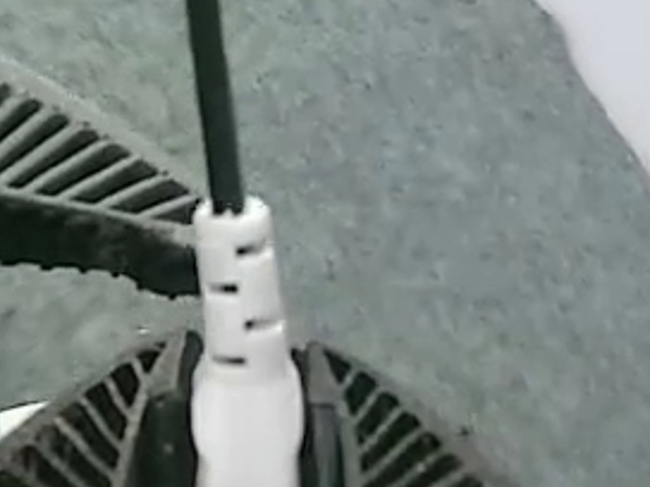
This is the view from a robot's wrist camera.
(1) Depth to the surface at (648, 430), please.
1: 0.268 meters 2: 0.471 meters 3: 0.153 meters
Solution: 2
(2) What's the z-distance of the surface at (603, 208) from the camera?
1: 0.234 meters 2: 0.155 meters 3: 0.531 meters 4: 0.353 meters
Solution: 3
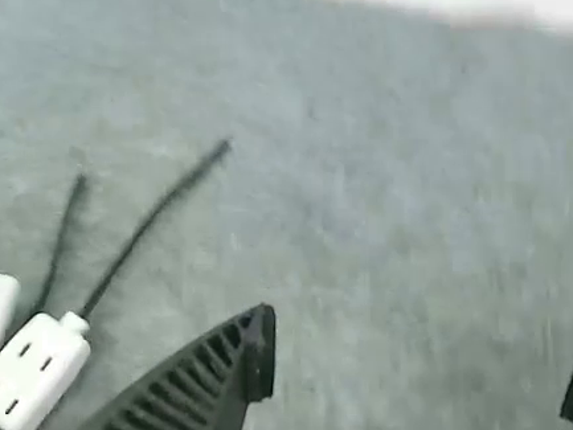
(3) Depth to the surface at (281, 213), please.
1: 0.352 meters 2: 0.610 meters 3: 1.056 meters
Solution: 1
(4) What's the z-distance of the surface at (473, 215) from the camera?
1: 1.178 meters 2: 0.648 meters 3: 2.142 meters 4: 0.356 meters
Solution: 4
